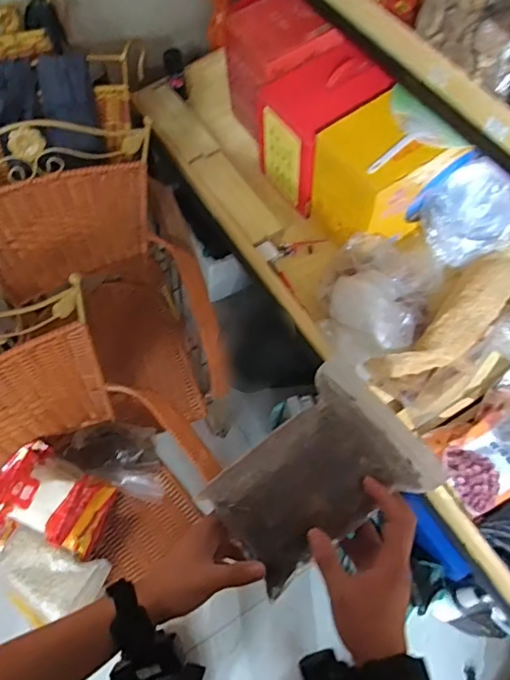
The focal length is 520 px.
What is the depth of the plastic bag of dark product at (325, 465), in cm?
51.1
